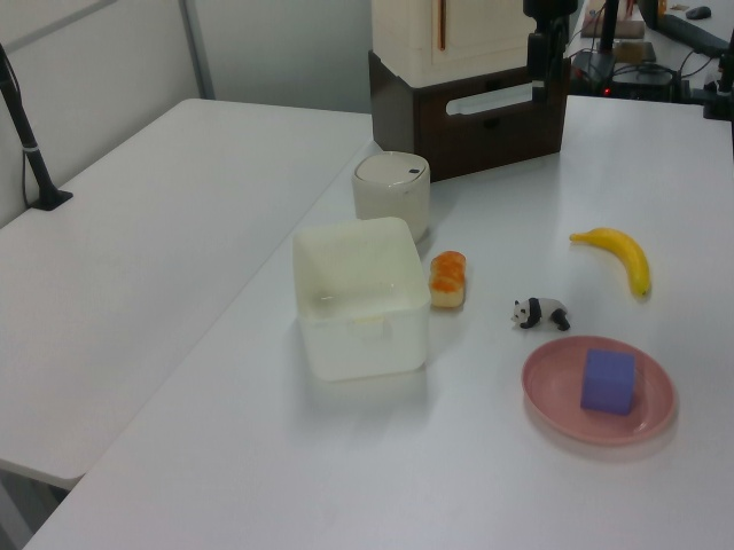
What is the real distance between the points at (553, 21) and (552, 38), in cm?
2.3
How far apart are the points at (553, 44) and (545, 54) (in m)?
0.04
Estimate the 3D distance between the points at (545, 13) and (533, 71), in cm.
7.7
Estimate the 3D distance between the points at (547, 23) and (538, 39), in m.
0.03
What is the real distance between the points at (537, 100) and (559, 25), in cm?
10.7
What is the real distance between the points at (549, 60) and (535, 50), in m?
0.04
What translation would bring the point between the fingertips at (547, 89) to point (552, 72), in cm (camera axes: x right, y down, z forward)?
1.4, -3.3, 2.6
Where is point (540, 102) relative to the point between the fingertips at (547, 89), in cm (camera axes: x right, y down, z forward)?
-1.9, 2.8, -3.5
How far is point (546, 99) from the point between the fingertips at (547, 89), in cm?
5.0
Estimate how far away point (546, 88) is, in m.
1.00
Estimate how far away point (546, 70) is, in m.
0.98
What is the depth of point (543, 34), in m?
0.95
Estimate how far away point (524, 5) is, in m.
0.97
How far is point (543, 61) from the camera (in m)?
0.96
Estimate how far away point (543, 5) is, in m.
0.95
